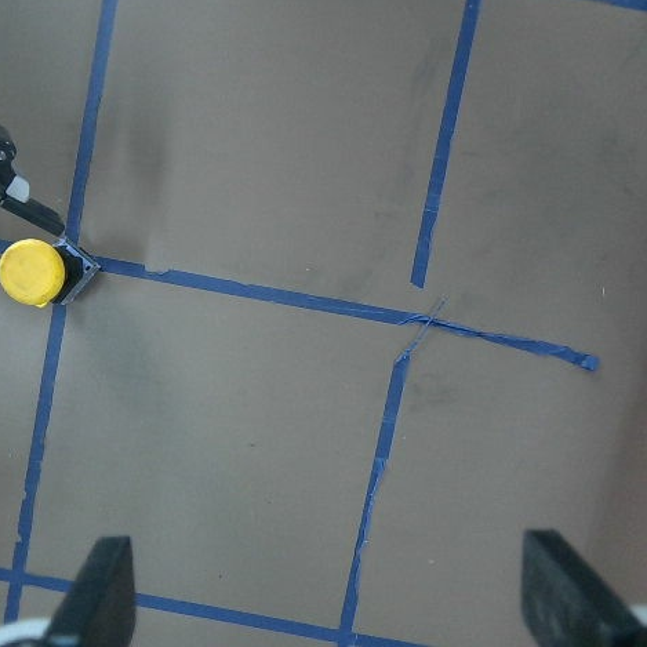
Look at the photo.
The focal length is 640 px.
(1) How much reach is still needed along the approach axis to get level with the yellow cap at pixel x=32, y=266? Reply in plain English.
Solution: Ignoring sideways offset, the yellow cap at pixel x=32, y=266 is ahead of the fingertips along the tool axis by 22.5 cm.
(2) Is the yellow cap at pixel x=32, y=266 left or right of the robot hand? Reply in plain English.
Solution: The side of the gripper that the yellow cap at pixel x=32, y=266 is on is the left.
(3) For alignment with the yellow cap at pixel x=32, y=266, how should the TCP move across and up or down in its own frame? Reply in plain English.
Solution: Aligning the claw with the yellow cap at pixel x=32, y=266 in the gripper frame takes 15.8 cm left and 6.5 cm up.
